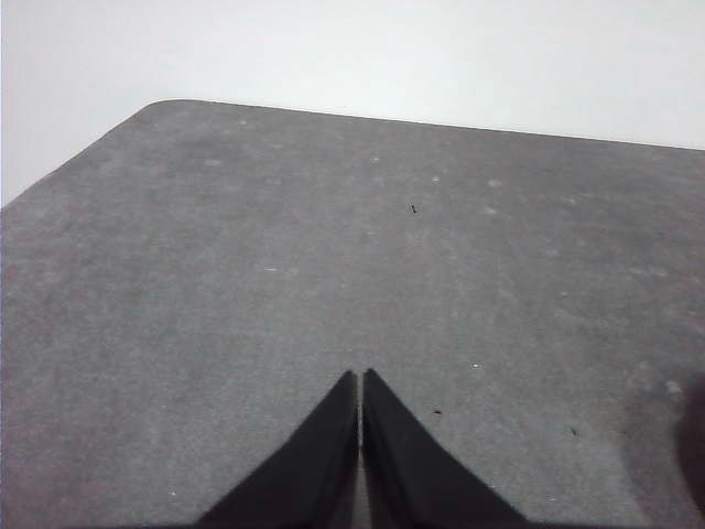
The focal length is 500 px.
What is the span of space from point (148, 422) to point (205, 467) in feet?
0.134

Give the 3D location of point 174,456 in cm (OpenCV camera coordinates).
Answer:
(-8.6, 8.9, 23.3)

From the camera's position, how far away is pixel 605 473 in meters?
0.247

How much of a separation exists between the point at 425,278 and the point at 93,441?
237 millimetres

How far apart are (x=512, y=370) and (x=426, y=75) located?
0.483m

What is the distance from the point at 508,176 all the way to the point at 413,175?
0.111 meters

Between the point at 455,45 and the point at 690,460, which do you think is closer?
the point at 690,460

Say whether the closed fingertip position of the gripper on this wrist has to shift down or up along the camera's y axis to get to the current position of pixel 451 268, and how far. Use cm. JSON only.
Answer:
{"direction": "up", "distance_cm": 2.7}

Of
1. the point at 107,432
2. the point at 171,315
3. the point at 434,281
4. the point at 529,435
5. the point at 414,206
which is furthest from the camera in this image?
the point at 414,206

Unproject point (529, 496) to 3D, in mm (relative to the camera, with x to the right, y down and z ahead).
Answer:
(78, 107, 233)

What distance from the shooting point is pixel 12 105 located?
67.7 centimetres

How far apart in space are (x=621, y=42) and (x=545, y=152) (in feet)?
0.572

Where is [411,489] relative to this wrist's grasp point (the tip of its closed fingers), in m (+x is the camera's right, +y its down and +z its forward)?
(0.006, 0.003, -0.050)

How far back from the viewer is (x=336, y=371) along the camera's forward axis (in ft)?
0.943

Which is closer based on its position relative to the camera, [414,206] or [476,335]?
[476,335]

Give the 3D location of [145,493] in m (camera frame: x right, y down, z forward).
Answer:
(-0.093, 0.099, 0.217)

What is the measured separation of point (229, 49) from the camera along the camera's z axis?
0.647 meters

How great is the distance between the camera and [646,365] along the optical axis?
318mm

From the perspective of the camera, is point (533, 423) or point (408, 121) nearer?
point (533, 423)

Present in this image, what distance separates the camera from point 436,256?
406 millimetres

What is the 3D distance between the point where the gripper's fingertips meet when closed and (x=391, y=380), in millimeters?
168

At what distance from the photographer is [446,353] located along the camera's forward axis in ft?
1.018

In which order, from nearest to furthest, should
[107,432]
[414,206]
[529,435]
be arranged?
1. [107,432]
2. [529,435]
3. [414,206]

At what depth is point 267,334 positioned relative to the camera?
308mm

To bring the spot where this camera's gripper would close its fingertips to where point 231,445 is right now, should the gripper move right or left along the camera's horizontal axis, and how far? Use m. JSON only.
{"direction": "left", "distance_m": 0.063}

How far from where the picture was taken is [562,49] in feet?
2.149

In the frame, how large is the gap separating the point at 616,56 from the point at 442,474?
733mm
